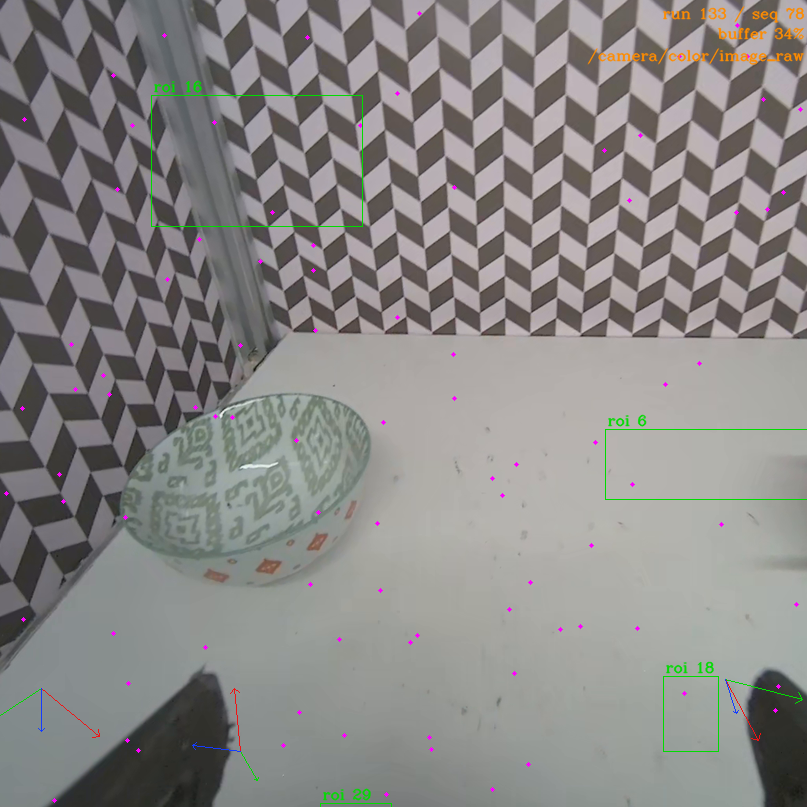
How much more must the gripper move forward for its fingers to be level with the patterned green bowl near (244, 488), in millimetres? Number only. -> 199
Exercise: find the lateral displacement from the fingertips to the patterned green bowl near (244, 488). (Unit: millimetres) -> 122 to the left
